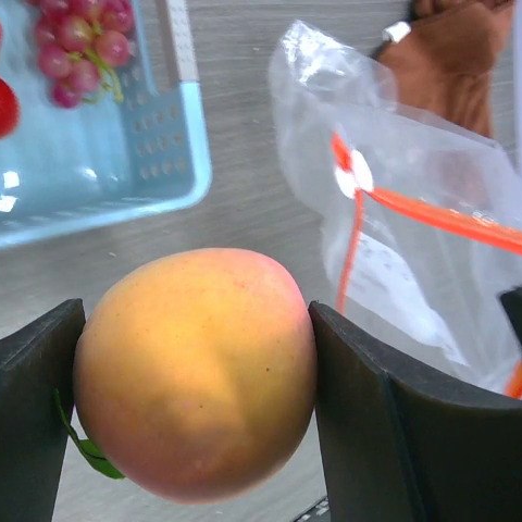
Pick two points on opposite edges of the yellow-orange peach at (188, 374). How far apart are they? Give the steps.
True size ≈ 6.5 cm
Endpoints: (74, 365), (315, 384)
Size in pixels = sqrt((315 - 74)^2 + (384 - 365)^2) = 242 px
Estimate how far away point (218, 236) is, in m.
0.345
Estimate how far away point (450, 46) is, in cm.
42.6
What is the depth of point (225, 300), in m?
0.109
